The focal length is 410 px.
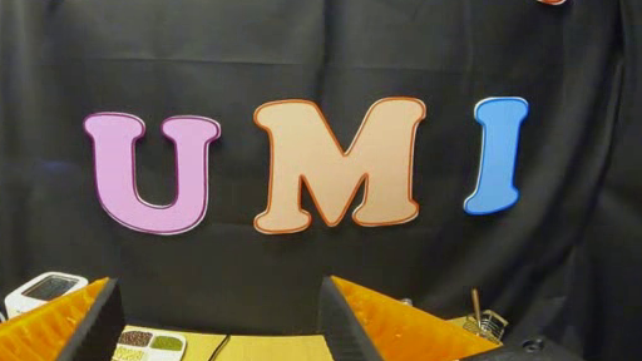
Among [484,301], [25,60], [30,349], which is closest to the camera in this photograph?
[30,349]

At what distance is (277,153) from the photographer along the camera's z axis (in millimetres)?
785

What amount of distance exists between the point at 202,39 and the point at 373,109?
1.254 feet

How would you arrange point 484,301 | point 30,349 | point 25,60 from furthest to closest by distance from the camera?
point 484,301 > point 25,60 > point 30,349

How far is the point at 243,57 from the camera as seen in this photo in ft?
2.44

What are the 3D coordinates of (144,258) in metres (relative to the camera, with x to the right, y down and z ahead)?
(-0.376, 0.213, 0.819)

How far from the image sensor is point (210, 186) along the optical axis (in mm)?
795

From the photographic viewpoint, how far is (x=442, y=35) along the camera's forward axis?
2.541 ft

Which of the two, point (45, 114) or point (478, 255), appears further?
point (478, 255)

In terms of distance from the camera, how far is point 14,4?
68.0 cm

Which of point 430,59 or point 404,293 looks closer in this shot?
point 430,59

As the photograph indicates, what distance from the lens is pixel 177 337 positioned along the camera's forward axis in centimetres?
83.2

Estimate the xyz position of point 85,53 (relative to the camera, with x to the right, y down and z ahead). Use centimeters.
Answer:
(-50.8, -30.4, 72.0)

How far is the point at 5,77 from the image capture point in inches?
28.14

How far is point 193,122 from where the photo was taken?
2.481 ft

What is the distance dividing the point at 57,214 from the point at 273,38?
674 mm

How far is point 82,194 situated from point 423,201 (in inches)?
29.34

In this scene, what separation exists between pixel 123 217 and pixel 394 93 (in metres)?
0.65

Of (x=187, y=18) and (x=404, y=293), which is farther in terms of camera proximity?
(x=404, y=293)

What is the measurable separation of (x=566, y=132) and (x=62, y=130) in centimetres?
114.6

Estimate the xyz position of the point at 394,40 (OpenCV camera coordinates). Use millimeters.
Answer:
(162, -313, 769)

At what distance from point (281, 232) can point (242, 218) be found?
0.09 metres

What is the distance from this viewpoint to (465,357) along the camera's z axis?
9.5 cm
